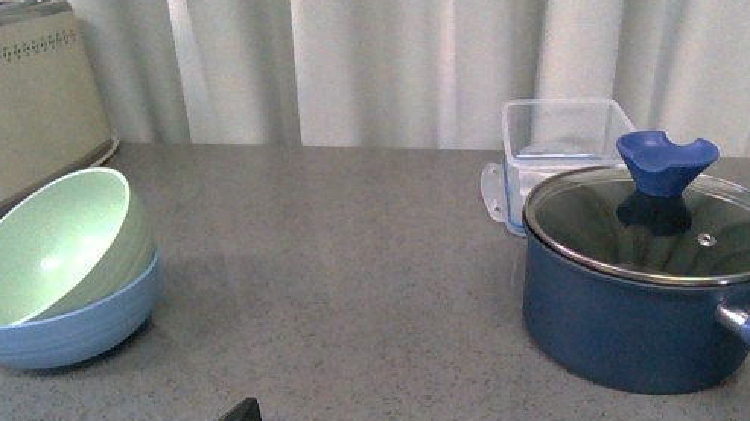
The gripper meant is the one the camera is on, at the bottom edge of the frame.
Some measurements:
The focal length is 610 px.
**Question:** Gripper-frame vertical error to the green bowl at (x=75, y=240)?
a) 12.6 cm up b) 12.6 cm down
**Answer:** b)

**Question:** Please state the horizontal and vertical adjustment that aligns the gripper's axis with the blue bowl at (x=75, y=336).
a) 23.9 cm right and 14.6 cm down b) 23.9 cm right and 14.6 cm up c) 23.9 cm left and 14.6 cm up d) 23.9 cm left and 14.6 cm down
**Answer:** d)

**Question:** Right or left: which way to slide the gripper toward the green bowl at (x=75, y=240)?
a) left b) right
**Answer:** a)

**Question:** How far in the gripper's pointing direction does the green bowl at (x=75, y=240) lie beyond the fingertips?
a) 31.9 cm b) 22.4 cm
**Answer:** a)

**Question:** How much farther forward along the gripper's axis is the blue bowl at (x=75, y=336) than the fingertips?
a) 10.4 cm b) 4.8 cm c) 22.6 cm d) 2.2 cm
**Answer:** c)

